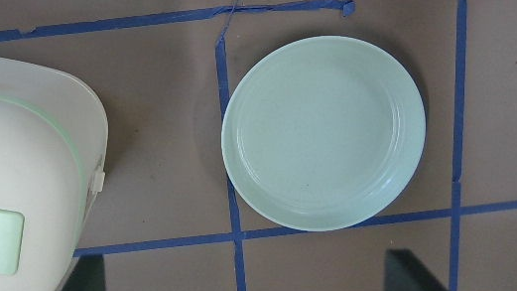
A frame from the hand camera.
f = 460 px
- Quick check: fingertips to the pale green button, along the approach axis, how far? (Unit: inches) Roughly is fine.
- Still 5 inches.
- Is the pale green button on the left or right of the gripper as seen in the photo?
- For the pale green button, it's left.
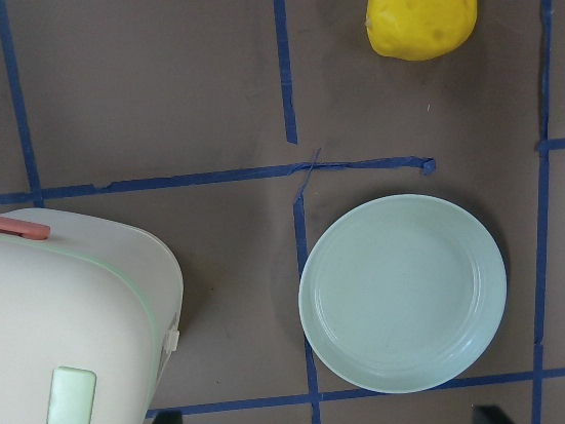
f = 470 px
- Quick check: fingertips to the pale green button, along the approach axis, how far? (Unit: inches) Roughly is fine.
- Still 5 inches.
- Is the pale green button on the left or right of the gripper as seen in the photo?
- For the pale green button, it's left.
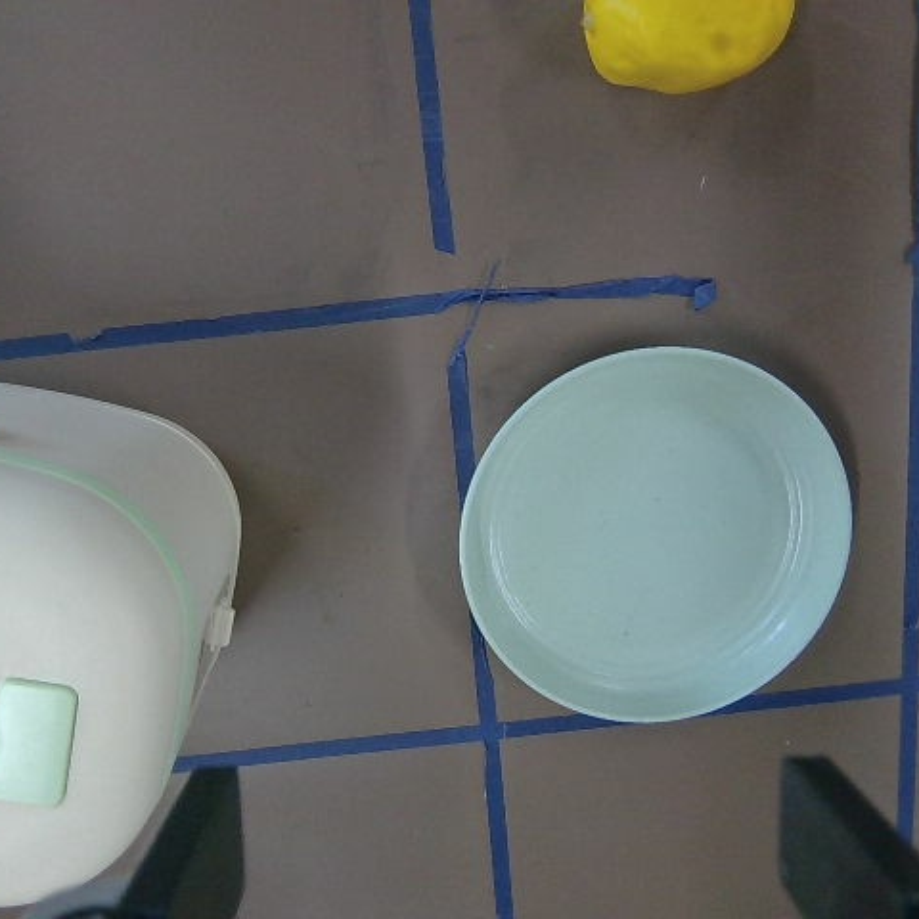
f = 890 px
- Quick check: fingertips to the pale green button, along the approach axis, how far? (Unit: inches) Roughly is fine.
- Still 5 inches.
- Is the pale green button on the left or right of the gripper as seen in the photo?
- For the pale green button, it's left.
